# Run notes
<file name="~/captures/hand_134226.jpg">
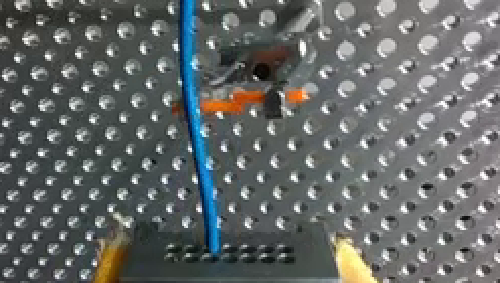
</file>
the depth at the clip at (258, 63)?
21.0 cm.
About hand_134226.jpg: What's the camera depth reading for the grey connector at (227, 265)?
11.4 cm.
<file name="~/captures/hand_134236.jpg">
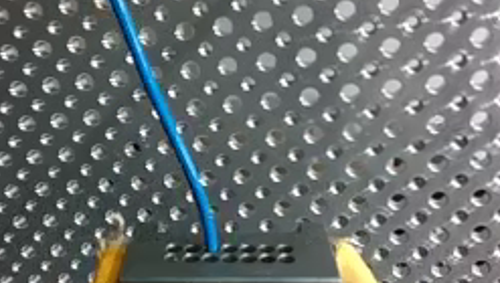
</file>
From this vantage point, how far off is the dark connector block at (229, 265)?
11.4 cm.
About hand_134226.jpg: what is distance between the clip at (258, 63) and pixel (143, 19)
14.9 cm.
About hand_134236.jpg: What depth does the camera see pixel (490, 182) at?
31.2 cm.
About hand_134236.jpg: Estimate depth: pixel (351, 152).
31.8 cm.
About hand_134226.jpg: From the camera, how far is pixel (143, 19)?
33.9 cm.
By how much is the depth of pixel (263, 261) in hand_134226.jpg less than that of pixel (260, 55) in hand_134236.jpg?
19.3 cm.
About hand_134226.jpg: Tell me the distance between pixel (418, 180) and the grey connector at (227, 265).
24.5 cm.
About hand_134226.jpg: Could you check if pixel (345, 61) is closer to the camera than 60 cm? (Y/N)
Y.
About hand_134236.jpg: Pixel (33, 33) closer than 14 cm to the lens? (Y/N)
N.
